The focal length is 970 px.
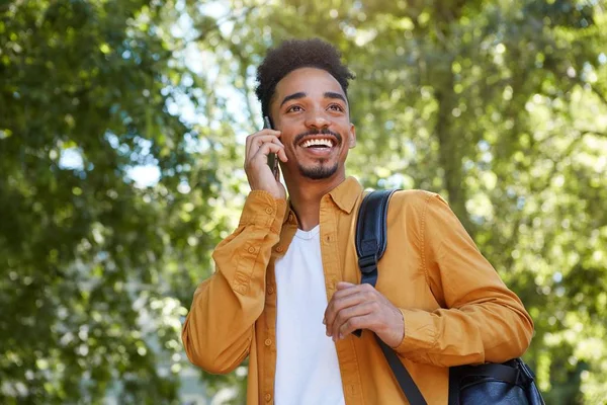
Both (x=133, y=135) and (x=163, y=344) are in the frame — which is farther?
(x=163, y=344)

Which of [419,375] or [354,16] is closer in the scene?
[419,375]

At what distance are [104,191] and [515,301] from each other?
6.88 meters

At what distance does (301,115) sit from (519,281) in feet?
33.5

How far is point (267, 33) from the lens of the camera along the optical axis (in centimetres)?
1066

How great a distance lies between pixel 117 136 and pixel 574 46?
6616 millimetres

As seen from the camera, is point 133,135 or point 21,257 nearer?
point 133,135

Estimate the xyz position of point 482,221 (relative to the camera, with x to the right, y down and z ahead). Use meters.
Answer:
(2.44, 0.26, 13.31)

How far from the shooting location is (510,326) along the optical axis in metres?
2.72

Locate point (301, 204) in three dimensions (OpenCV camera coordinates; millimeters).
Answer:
(-5, 5, 3246)

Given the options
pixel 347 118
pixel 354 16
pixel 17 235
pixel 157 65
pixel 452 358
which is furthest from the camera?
pixel 354 16

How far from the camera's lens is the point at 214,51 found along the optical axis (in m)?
10.6

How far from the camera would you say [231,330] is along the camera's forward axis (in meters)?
2.94

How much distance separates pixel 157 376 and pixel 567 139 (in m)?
7.34

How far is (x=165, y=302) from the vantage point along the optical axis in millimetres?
9820

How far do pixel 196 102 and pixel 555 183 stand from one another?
7307 mm

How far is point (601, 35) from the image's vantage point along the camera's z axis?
41.8 feet

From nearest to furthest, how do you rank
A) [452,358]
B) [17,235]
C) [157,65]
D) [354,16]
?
1. [452,358]
2. [157,65]
3. [17,235]
4. [354,16]

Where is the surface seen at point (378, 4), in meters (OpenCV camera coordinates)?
(1.11, -2.92, 14.35)

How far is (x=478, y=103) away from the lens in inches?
502

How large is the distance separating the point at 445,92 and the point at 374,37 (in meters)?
2.06

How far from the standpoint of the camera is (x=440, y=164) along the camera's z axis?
42.4ft

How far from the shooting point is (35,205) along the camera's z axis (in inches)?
377
